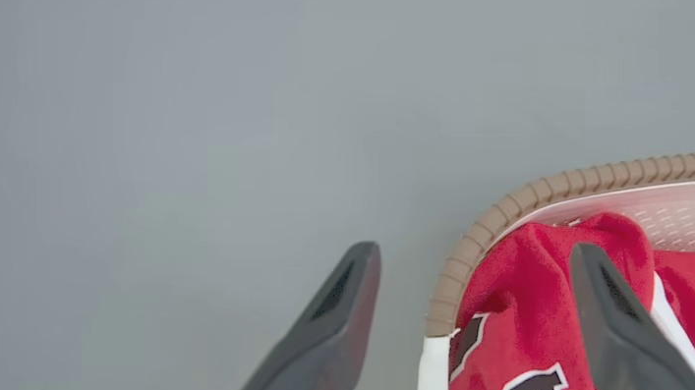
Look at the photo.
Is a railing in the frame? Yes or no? no
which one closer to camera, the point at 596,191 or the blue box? There isn't a blue box in this view.
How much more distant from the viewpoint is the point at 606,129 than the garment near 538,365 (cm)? Estimated 18.1 cm.
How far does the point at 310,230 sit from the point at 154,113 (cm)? That's roughly 11.7 cm.
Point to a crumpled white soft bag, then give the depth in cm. I don't see any crumpled white soft bag in this image.
